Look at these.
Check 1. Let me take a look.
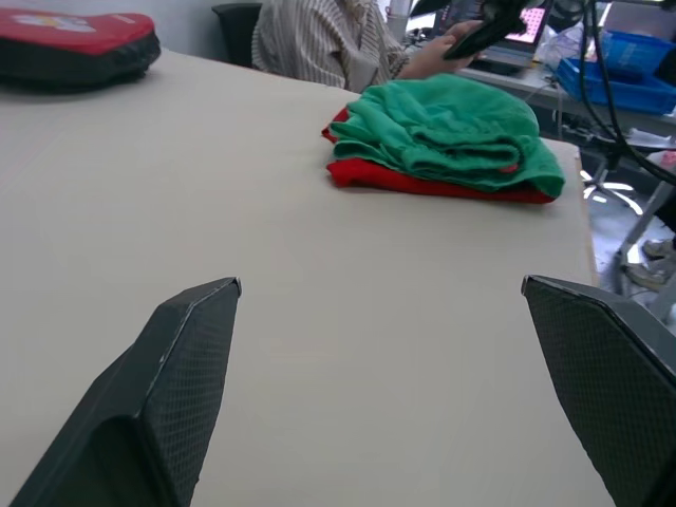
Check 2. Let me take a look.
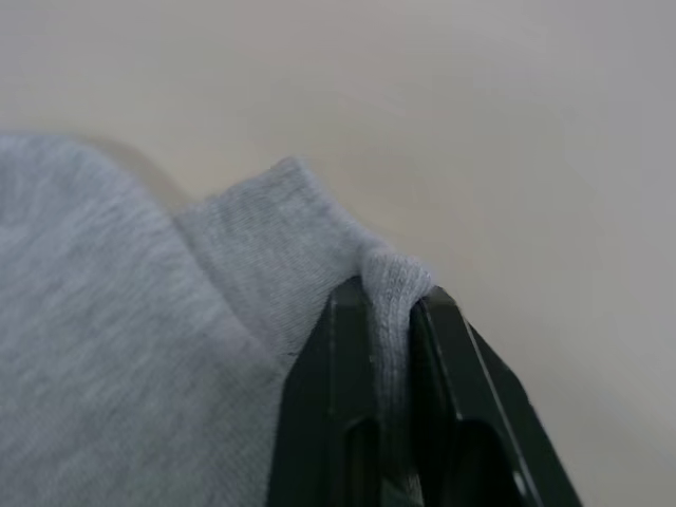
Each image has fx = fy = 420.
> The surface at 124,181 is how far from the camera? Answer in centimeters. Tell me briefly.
About 9.8 cm from the camera.
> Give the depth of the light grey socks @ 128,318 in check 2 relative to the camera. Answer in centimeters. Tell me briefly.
Depth: 8.5 cm.
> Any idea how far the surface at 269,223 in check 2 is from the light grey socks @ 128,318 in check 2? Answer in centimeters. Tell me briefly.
roughly 3.7 cm
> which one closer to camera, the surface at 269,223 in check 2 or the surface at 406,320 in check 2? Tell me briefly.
The surface at 406,320 in check 2 is nearer the lens.
